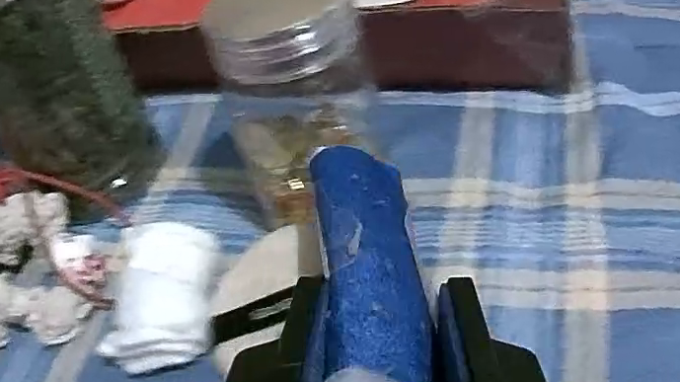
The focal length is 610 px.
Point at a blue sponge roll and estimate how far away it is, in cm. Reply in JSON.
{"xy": [366, 283], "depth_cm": 11.3}
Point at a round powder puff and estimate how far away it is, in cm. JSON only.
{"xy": [263, 278], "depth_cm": 16.5}
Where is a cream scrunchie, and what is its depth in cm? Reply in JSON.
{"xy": [1, 264], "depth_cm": 18.6}
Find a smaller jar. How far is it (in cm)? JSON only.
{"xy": [297, 86], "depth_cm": 14.8}
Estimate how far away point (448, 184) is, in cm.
19.8
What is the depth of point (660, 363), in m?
0.137
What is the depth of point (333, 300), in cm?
11.3
